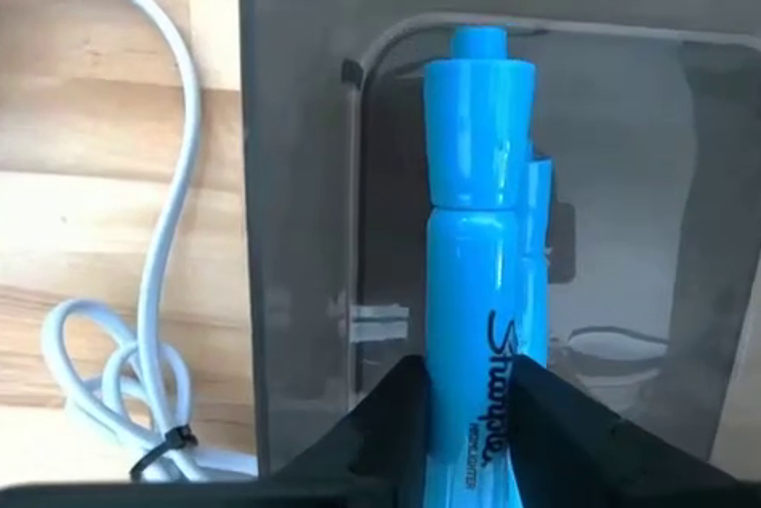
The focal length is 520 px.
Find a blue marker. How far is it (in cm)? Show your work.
Position in the image: (479, 85)
Opposite edges: (427, 301), (515, 302)
Span in pixels = √((515 − 427)² + (302 − 301)²) = 88 px
True span ≈ 1.5 cm
Depth = focal length × true span ÷ span in pixels = 520 × 1.5 ÷ 88 = 8.9 cm
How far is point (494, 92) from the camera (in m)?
0.08
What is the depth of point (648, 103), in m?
0.14
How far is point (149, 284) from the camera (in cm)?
13.9
